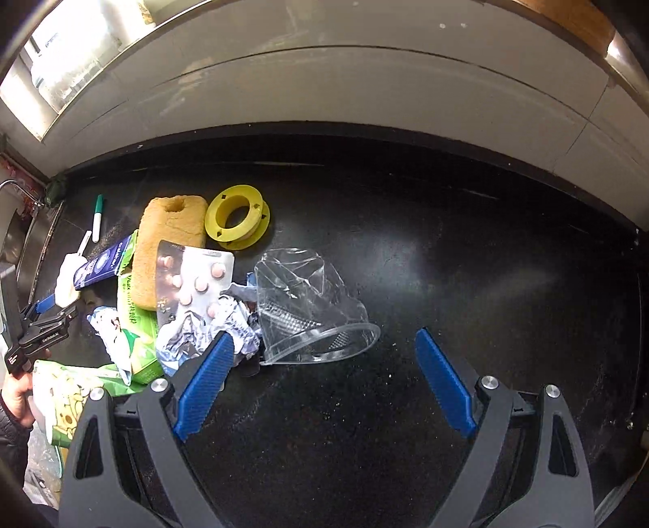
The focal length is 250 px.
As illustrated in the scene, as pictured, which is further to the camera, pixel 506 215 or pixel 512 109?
pixel 506 215

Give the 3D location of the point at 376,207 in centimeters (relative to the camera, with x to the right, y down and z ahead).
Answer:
(4.2, -4.9, 20.2)

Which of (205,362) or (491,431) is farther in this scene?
(205,362)

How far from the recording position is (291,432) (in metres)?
0.151

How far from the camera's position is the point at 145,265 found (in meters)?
0.164

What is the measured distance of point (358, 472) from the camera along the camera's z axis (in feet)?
0.437

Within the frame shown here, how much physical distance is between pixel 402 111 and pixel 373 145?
3.8 centimetres

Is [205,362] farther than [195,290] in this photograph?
No

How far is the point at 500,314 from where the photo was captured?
6.22 inches

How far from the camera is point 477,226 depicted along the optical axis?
0.185 metres

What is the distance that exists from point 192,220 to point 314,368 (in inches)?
6.15

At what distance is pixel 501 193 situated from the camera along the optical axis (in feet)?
0.598

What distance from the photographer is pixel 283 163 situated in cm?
23.2

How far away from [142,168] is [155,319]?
0.860 ft

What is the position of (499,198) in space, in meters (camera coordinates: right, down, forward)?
(0.164, -0.064, 0.188)

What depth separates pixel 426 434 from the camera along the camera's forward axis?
0.137 meters

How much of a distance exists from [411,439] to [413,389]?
4.0 cm
